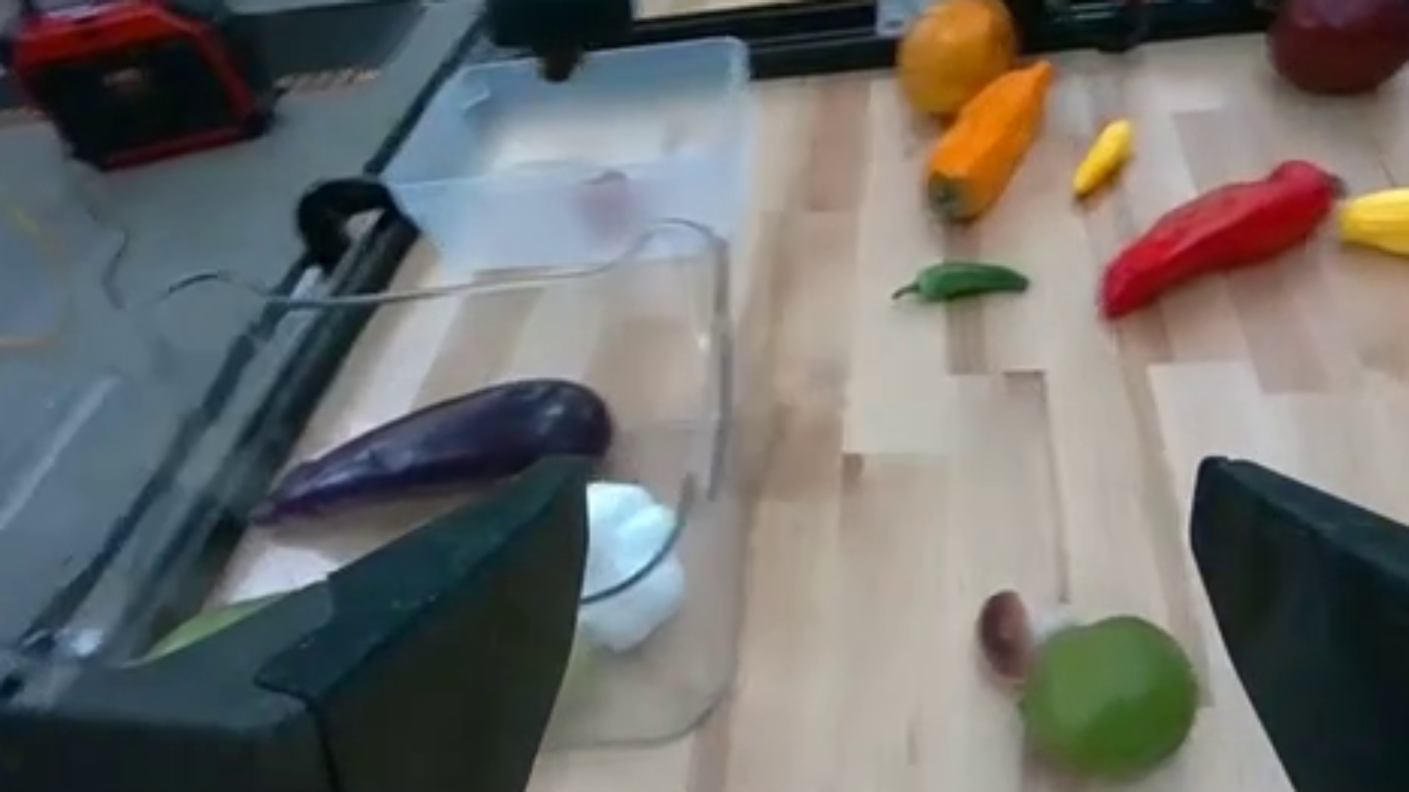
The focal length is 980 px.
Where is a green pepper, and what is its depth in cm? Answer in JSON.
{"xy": [950, 282], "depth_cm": 47.3}
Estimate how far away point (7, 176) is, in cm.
263.0
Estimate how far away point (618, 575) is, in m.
0.345
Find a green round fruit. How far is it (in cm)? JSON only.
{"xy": [1111, 693], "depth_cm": 28.9}
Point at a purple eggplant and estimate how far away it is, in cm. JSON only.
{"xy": [479, 436], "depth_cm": 41.0}
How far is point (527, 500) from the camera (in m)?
0.093
